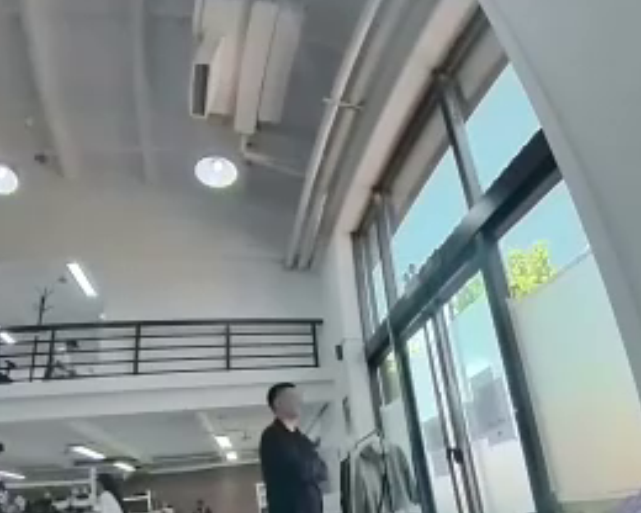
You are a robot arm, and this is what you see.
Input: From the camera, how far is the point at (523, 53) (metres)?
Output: 1.845 m.
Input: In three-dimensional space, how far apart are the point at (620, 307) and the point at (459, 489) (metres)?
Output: 2.097 m.
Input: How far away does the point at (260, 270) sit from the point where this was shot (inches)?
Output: 237.0 in.
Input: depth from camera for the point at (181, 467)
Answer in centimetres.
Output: 520.6 cm.
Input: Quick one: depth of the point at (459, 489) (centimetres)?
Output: 231.4 cm.
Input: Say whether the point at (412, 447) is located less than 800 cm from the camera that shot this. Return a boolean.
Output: True
